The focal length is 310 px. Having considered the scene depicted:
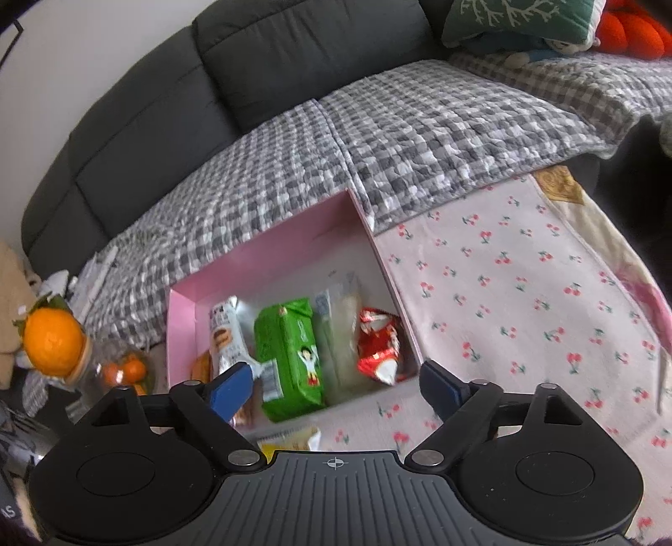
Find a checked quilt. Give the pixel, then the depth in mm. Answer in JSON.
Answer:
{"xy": [378, 139], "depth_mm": 380}

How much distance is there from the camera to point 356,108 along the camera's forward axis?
522mm

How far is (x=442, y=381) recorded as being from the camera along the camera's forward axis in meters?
0.105

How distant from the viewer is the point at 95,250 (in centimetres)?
85.2

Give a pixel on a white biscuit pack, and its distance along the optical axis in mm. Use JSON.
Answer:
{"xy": [227, 332], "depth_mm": 281}

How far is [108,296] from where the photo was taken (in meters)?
0.535

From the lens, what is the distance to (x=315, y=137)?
47.8cm

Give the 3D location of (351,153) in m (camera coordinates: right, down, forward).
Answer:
(0.020, -0.178, 0.383)

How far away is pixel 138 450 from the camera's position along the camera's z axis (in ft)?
0.170

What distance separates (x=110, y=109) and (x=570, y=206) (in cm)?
113.7

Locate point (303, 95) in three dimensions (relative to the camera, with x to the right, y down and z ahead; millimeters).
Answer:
(-79, -461, 638)

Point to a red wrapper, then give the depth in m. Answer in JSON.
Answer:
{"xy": [378, 349], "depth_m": 0.226}

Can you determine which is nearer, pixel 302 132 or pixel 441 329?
pixel 441 329

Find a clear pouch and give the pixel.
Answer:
(340,336)

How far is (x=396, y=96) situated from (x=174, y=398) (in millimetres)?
574

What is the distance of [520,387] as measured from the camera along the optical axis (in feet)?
0.660

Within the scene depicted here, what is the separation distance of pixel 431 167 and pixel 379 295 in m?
0.164

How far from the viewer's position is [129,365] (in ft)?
1.239

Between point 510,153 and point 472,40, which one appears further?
point 472,40

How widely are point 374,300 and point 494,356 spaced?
0.389 ft

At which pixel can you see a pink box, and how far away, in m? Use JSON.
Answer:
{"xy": [269, 261], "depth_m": 0.359}

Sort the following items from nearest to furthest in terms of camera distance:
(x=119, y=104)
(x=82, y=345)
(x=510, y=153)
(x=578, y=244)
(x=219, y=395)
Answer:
(x=219, y=395)
(x=578, y=244)
(x=510, y=153)
(x=82, y=345)
(x=119, y=104)

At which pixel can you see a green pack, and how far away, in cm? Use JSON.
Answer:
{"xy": [290, 357], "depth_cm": 24.8}
